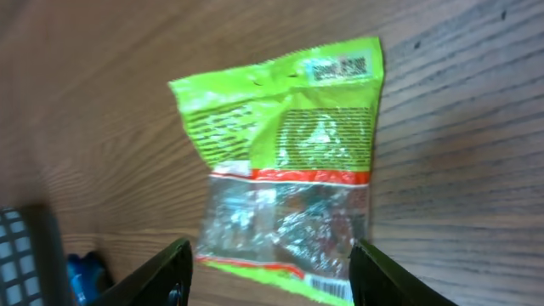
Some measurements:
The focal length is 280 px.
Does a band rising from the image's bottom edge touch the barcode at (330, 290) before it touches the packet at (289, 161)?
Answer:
yes
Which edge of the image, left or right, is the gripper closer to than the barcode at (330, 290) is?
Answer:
left
